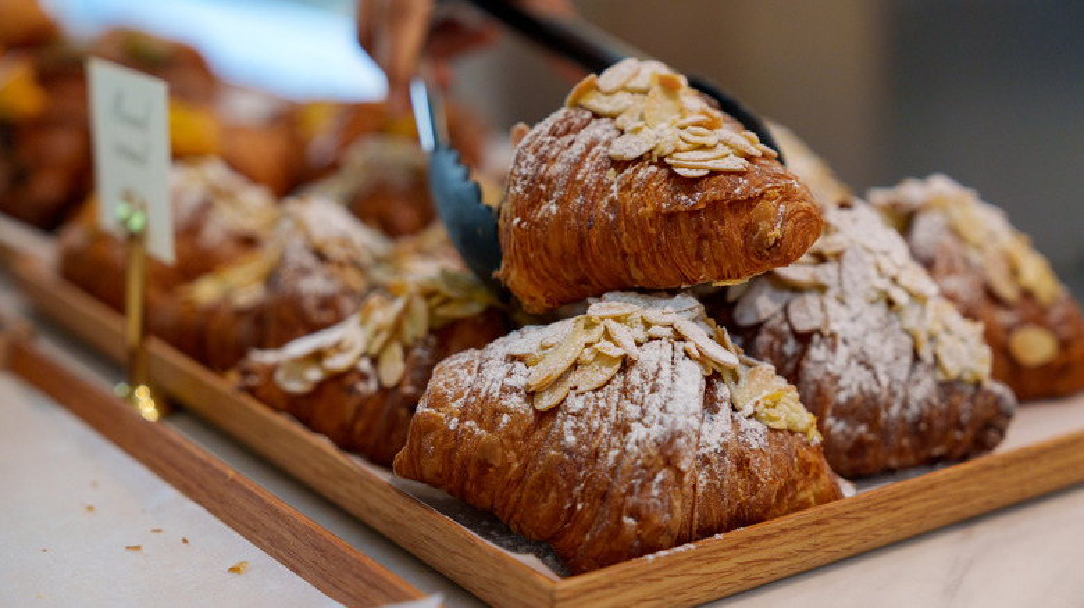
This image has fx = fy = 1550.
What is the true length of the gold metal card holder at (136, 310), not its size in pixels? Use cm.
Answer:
9.5
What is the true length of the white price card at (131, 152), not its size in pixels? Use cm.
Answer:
7.9
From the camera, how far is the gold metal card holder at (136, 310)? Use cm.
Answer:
65.5
